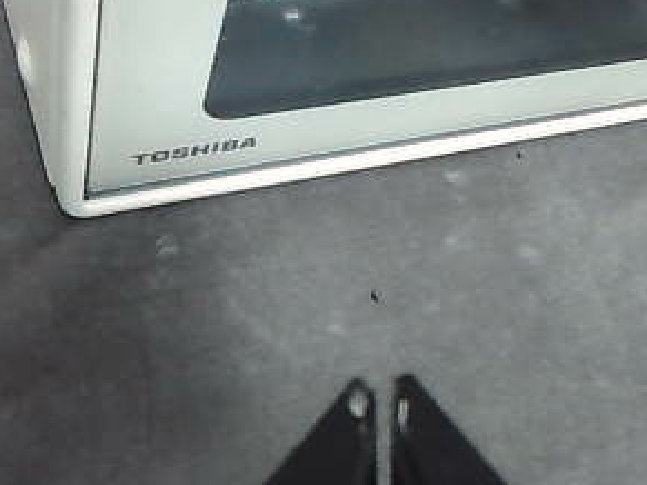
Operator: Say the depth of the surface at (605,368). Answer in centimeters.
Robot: 39.4
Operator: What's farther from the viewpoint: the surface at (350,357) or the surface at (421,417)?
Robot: surface at (350,357)
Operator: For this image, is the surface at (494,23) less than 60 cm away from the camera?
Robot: yep
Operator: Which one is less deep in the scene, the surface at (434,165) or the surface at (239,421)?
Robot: surface at (239,421)
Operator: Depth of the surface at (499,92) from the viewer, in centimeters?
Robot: 36.8
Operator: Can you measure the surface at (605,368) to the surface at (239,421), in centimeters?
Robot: 14.6
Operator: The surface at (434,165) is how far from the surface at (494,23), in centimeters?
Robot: 7.7
